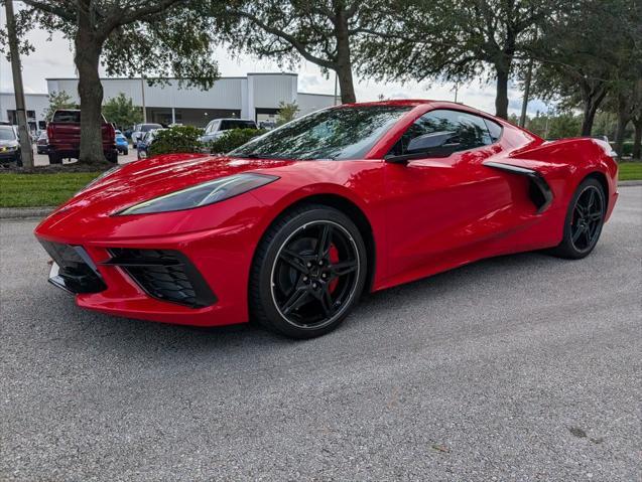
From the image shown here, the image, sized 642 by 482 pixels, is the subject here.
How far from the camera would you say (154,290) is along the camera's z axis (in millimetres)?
2219

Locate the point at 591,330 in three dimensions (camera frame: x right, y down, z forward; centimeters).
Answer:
(151, 50, 275)

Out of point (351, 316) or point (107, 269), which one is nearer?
point (107, 269)

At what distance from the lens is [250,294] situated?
7.68ft

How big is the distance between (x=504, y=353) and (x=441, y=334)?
34 centimetres

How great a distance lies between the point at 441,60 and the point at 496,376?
58.6ft

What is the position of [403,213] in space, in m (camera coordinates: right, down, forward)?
(0.47, -0.15, 2.79)

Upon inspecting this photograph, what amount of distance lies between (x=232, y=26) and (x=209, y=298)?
1334 cm

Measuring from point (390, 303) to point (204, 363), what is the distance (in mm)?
1305

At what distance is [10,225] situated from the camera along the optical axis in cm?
549

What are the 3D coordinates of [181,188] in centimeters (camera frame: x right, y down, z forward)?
(-67, -25, 238)

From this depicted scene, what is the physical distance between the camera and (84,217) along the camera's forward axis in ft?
7.77

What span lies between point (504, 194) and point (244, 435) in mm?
2473

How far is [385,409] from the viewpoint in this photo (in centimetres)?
195

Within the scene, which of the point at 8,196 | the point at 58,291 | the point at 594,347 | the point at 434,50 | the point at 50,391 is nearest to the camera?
the point at 50,391

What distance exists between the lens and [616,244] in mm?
4922

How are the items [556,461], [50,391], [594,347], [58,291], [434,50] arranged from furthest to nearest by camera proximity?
[434,50] > [58,291] > [594,347] > [50,391] > [556,461]

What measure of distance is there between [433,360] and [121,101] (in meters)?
57.2

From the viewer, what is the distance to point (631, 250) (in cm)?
468

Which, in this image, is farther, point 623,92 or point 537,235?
point 623,92

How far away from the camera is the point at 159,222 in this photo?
7.07ft

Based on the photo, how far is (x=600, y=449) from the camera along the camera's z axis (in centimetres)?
172

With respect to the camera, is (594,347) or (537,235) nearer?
(594,347)
